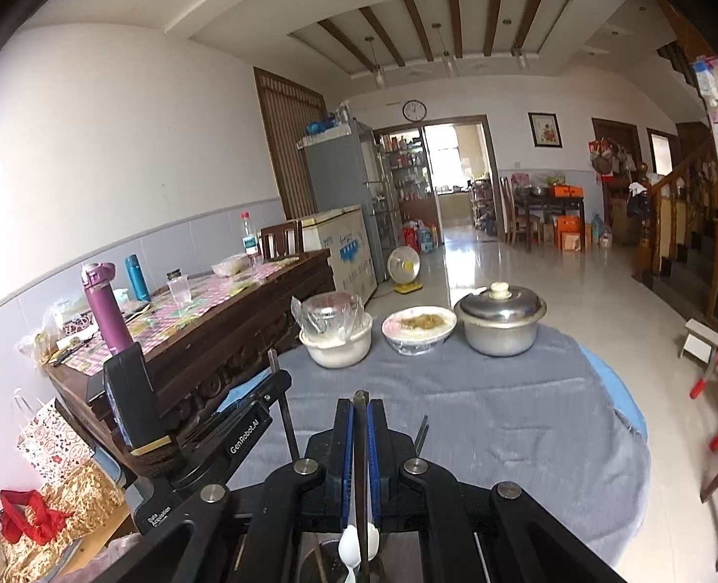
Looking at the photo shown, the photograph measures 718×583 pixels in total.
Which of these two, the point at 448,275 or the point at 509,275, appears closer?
the point at 509,275

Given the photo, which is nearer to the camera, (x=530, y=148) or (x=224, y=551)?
(x=224, y=551)

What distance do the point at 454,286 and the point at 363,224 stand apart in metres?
1.056

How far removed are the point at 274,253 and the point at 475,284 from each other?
6.396 ft

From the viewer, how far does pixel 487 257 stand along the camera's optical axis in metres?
3.595

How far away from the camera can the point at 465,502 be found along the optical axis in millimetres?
64

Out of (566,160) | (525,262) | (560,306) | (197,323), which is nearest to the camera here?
(197,323)

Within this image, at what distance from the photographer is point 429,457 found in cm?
39.6

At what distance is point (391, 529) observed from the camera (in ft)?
0.205

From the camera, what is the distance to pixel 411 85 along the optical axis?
390.3 cm

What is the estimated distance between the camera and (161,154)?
1.425 metres

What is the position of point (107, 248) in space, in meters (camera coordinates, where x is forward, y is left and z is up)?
(1.111, 1.250, 0.264)

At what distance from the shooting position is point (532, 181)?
3.791 meters

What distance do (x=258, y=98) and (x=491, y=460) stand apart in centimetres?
311.7

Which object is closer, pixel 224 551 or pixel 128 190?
pixel 224 551

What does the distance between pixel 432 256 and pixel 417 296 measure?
1.503 m

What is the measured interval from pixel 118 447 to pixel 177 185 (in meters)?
1.689

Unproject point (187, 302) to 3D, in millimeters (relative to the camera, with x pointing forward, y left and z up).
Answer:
(848, 544, -20)

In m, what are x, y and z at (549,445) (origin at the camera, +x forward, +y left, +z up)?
(0.348, -0.295, -0.225)

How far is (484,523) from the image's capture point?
58 millimetres

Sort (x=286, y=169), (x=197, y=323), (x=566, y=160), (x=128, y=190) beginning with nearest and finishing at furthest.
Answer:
(x=197, y=323) → (x=128, y=190) → (x=286, y=169) → (x=566, y=160)

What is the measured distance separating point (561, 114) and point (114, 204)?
5.348m

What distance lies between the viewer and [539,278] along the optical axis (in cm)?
261.8
